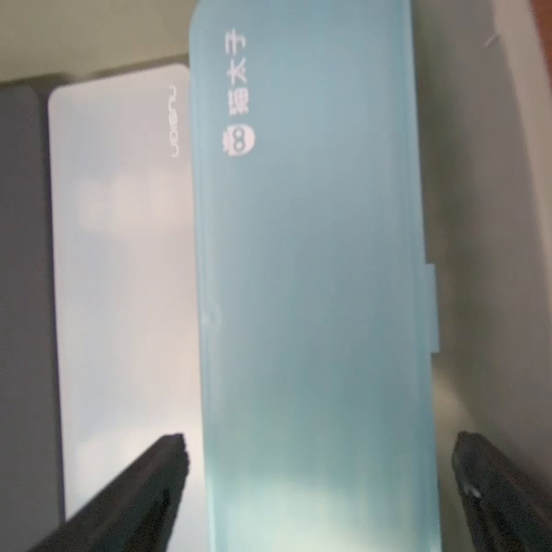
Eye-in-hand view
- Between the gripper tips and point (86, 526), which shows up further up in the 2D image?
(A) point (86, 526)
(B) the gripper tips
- (B) the gripper tips
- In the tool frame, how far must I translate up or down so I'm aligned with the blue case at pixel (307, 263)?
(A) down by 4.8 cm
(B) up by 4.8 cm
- (B) up by 4.8 cm
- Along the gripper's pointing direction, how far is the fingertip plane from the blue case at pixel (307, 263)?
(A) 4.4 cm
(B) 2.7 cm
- (B) 2.7 cm
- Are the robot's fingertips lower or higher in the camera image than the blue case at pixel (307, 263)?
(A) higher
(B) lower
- (B) lower
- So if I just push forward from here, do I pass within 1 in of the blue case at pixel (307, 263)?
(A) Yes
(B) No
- (B) No
